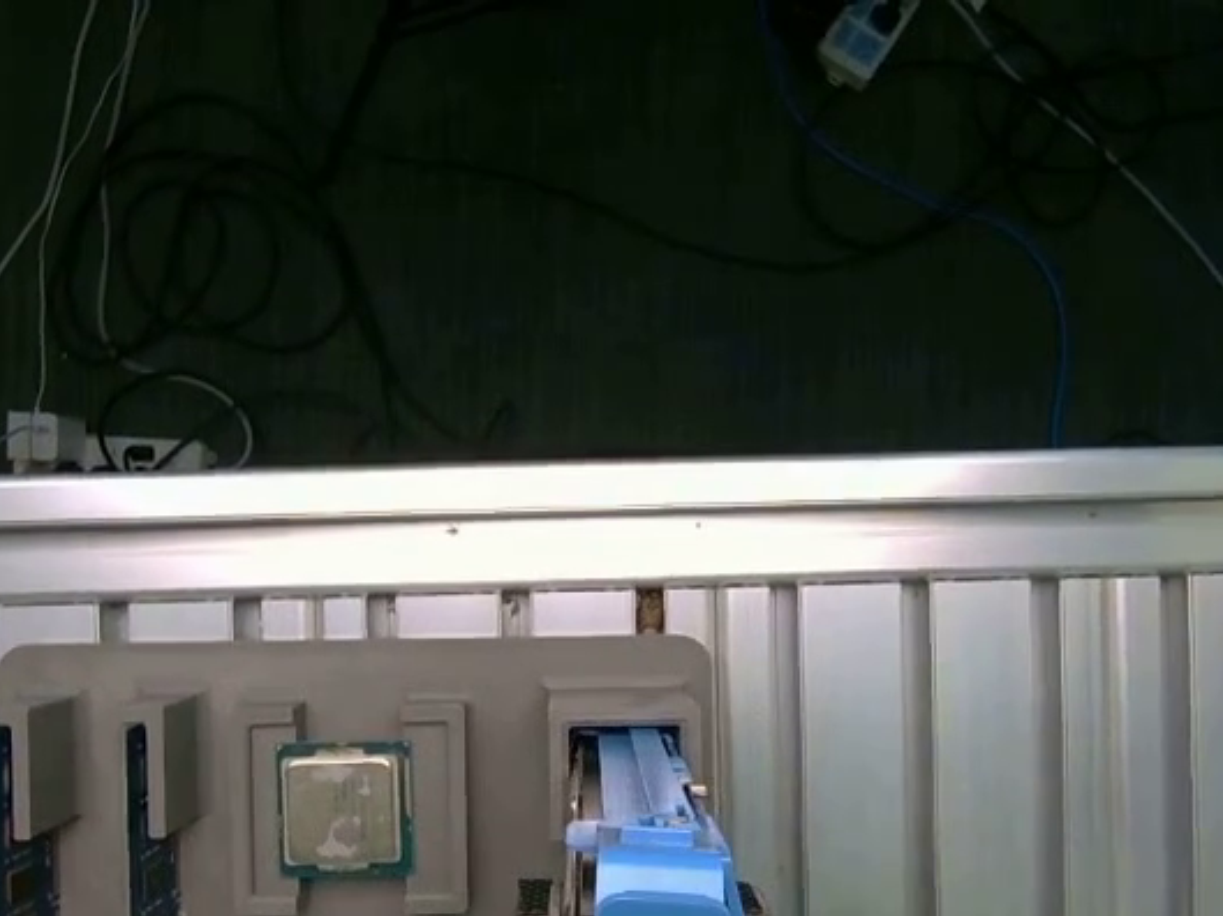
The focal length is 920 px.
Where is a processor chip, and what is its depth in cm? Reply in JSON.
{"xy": [343, 813], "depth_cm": 25.4}
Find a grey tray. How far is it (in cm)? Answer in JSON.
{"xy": [468, 676], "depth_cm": 26.4}
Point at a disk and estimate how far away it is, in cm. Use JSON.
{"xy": [643, 889], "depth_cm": 12.3}
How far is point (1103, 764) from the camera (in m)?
0.28
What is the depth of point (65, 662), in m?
0.26
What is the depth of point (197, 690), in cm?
25.9
